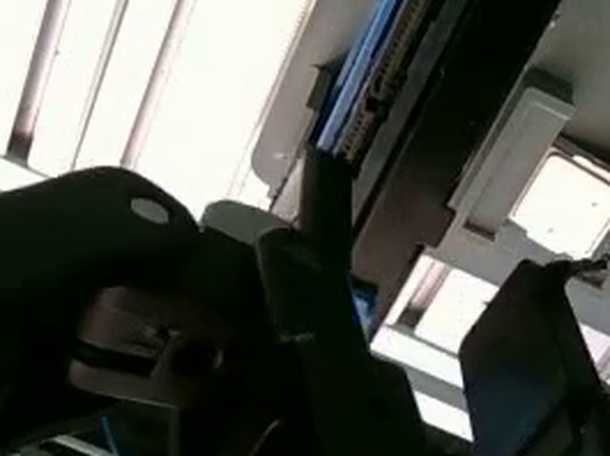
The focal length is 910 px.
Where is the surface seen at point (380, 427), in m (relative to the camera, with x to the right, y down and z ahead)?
(0.007, 0.019, 0.086)

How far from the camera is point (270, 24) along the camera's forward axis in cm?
30.9

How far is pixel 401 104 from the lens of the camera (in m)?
0.155

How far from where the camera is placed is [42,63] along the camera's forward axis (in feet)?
1.070

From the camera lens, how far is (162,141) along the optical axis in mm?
333

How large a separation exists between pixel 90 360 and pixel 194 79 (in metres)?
0.227

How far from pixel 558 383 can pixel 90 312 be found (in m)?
0.064

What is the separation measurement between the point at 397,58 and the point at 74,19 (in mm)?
194

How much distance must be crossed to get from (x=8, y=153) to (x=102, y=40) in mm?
60

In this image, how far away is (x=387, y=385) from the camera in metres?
0.092

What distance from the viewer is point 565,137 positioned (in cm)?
30.5

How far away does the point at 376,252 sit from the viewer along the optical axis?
167 millimetres

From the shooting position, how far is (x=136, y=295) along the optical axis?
4.11 inches

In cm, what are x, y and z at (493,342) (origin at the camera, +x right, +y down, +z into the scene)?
(3.1, 1.9, 14.6)

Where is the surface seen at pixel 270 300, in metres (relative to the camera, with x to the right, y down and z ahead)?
(-0.004, 0.008, 0.104)

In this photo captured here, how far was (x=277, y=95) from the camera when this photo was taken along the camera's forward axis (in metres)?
0.316
